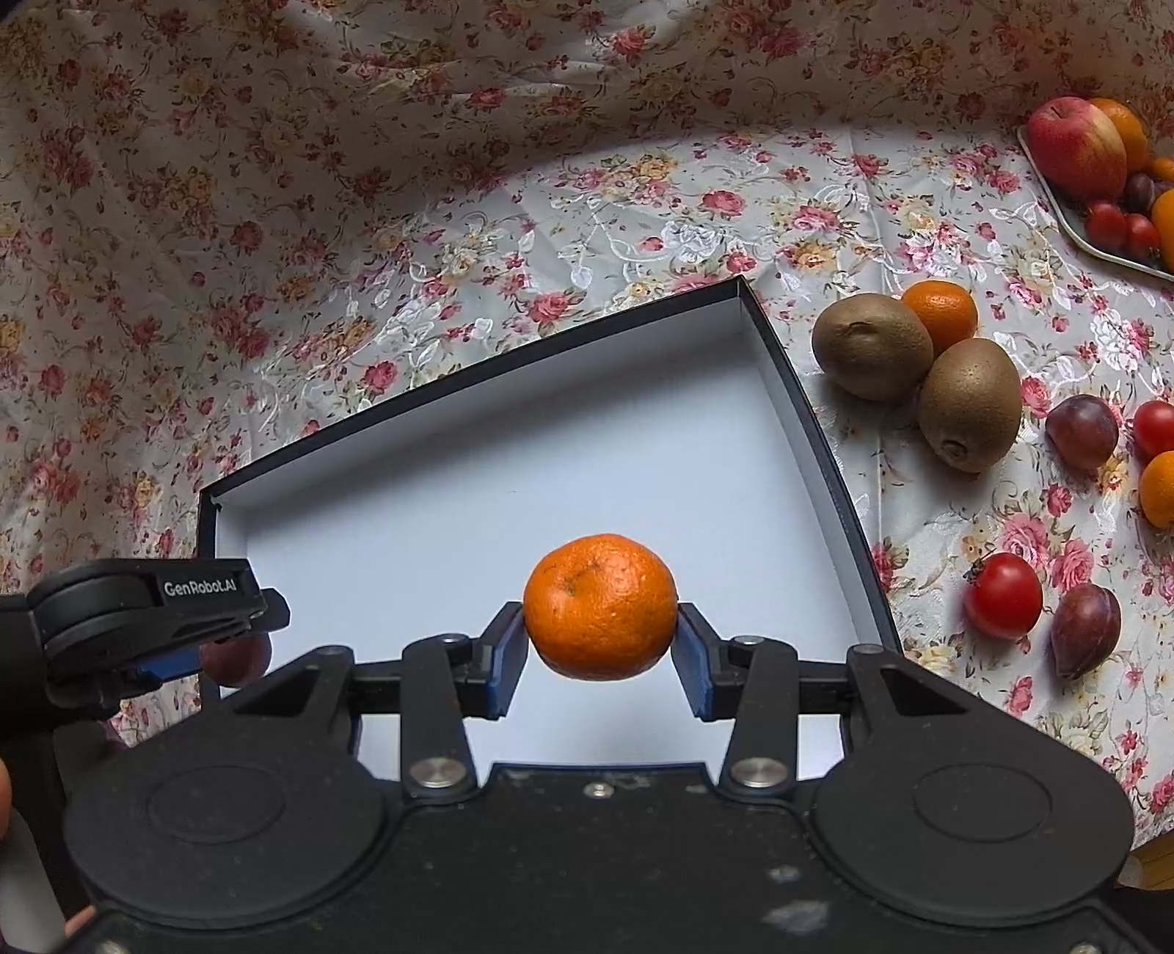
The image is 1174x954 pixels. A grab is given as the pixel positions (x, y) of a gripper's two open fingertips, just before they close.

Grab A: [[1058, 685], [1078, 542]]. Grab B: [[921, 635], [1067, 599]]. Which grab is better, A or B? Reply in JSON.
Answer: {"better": "B", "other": "misses"}

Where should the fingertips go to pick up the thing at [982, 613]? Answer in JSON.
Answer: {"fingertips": [[977, 533], [1012, 666]]}

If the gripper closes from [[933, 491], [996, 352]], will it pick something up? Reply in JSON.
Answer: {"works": true}

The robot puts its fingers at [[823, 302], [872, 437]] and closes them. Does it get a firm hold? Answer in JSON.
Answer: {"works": true}

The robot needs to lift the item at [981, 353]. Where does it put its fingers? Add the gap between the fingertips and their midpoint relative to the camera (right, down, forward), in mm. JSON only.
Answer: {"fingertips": [[886, 476], [943, 319]], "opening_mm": 89, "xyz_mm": [136, -39, 205]}

